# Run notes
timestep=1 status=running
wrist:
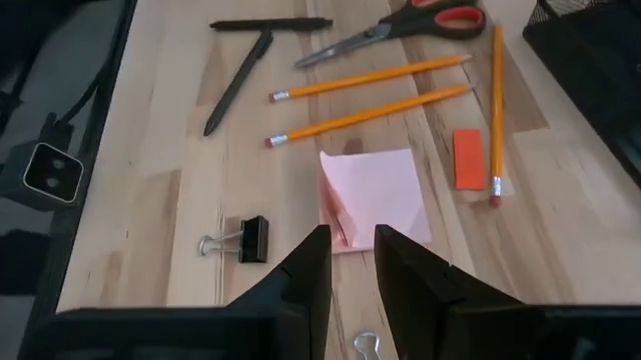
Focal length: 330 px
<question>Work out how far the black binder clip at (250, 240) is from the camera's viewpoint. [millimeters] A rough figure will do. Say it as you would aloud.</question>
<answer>two hundred forty-one millimetres</answer>
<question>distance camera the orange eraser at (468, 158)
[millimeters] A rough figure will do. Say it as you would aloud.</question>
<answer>two hundred forty-five millimetres</answer>
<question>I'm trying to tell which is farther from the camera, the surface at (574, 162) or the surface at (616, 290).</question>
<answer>the surface at (574, 162)</answer>
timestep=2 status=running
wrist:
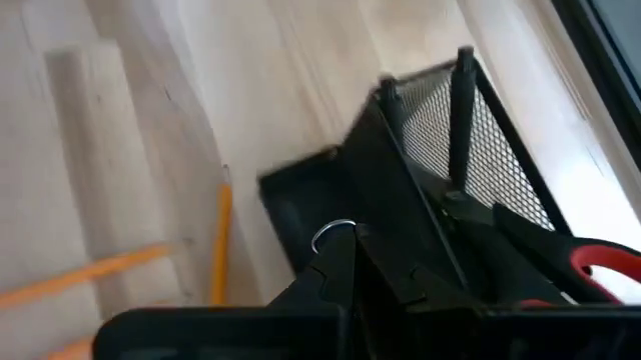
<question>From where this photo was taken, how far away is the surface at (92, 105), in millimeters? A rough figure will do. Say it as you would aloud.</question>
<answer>two hundred eight millimetres</answer>
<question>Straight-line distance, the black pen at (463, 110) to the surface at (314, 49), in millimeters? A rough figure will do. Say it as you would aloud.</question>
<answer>one hundred forty millimetres</answer>
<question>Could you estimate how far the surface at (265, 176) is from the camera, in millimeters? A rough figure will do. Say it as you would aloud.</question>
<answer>two hundred fifteen millimetres</answer>
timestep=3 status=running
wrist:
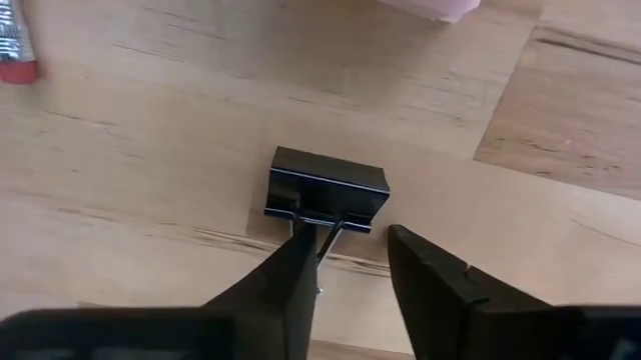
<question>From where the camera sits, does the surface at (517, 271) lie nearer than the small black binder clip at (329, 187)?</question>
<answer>no</answer>
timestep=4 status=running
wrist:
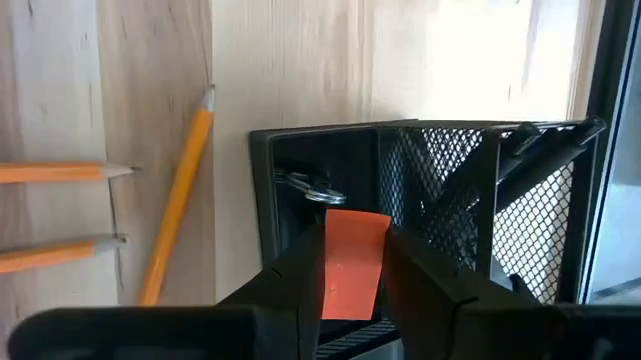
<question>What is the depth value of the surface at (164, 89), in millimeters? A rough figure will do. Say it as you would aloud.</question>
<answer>one hundred forty-four millimetres</answer>
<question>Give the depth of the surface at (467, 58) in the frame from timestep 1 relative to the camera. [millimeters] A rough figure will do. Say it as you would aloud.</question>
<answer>two hundred ninety millimetres</answer>
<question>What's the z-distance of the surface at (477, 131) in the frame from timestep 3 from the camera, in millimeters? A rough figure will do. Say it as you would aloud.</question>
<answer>ninety-six millimetres</answer>
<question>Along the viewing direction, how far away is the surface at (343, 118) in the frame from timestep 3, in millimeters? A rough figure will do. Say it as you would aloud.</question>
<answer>ninety-four millimetres</answer>
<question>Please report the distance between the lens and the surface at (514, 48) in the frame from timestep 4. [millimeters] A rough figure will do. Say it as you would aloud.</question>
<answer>two hundred forty-four millimetres</answer>
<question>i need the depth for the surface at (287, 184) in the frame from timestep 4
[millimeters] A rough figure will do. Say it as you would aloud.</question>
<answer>one hundred seventy-four millimetres</answer>
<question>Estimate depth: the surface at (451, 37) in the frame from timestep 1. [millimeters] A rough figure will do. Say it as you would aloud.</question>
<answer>three hundred four millimetres</answer>
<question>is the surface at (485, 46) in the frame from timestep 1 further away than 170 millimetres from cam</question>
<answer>yes</answer>
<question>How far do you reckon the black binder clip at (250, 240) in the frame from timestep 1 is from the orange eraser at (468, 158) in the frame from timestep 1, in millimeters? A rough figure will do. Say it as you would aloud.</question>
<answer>one hundred seventy-four millimetres</answer>
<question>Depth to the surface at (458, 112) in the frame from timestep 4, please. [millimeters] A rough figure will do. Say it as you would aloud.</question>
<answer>two hundred twenty-eight millimetres</answer>
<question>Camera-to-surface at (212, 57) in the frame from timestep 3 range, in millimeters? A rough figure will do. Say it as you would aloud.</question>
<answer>eighty-six millimetres</answer>
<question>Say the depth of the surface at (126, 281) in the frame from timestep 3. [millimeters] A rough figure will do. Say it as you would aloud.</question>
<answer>one hundred eighteen millimetres</answer>
